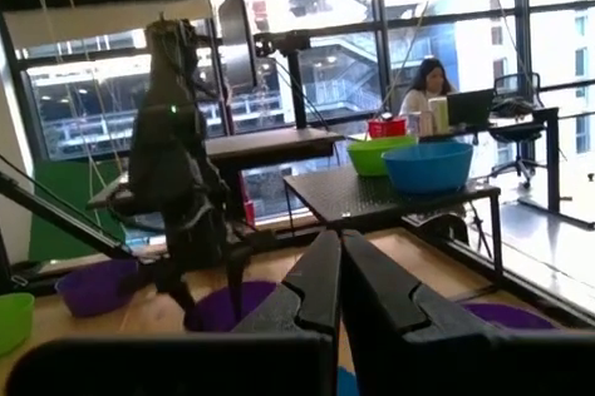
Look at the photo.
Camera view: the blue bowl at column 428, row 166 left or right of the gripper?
right
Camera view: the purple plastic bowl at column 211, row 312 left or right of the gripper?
left
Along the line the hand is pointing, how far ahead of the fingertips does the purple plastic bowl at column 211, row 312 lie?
about 30 cm
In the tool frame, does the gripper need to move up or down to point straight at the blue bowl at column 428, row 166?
down
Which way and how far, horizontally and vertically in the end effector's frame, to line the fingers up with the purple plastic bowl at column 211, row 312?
12 cm left / 26 cm down
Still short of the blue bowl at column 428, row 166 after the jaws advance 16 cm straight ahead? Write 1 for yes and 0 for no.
1
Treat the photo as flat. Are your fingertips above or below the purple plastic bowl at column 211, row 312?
above
